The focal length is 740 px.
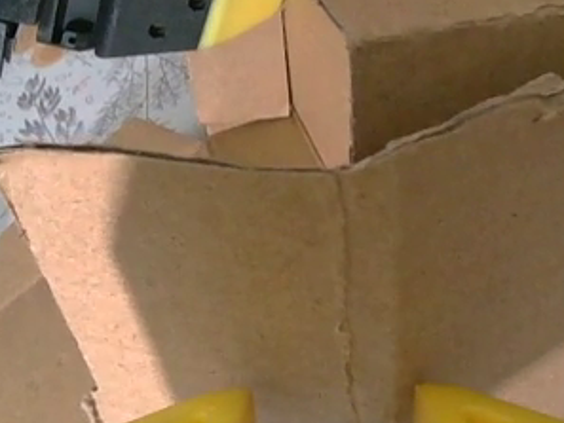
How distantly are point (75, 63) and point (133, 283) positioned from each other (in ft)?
1.306

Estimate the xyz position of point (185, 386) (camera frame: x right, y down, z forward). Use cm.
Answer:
(-1.3, 2.3, 10.1)

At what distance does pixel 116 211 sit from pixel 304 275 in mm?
21

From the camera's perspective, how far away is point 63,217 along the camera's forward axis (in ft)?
0.273

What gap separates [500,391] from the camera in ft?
0.358

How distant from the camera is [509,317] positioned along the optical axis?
9.8cm

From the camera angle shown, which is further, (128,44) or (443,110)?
(128,44)

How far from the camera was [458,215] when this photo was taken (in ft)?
0.263

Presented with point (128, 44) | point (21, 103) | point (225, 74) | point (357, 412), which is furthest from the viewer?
point (21, 103)

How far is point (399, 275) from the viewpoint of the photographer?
0.261 ft

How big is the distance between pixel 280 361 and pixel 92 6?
193 millimetres

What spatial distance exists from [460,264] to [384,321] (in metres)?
0.011

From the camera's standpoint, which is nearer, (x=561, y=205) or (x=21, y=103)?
(x=561, y=205)

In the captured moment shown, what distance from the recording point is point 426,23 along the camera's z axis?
7.5cm

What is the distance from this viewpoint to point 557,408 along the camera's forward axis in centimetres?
12.5

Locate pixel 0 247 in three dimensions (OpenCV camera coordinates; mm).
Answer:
(-135, 17, 368)

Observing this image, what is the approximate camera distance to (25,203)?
0.274 feet

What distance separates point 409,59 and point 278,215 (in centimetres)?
2.1

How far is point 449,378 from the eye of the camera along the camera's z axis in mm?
98

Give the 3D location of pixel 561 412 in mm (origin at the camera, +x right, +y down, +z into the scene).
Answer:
(48, 34, 127)

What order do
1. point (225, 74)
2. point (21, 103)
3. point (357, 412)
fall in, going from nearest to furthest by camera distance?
point (357, 412) → point (225, 74) → point (21, 103)

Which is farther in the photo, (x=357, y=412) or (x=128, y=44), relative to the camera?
(x=128, y=44)

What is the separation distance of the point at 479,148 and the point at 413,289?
0.017 metres
